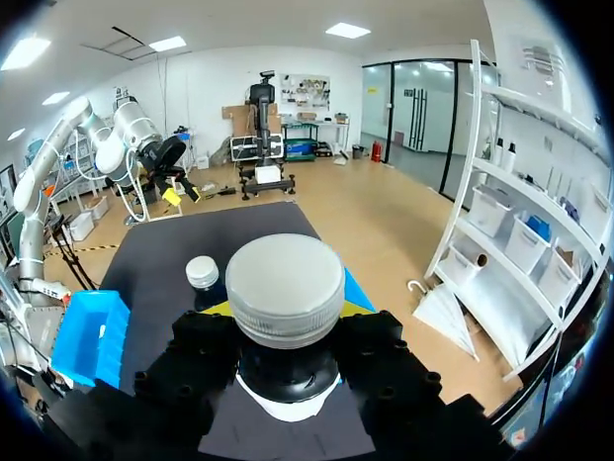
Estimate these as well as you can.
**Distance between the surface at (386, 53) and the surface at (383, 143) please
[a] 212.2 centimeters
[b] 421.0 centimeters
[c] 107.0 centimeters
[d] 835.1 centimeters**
a

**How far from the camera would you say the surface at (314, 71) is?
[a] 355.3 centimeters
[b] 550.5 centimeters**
a

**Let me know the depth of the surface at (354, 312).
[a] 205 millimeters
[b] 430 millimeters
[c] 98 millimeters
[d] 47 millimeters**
c

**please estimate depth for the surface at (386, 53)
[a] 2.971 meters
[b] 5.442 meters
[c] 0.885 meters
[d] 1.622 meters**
a

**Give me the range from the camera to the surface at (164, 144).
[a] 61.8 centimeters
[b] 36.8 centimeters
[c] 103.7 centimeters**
b

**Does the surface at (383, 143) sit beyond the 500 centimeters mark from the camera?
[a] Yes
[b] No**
b

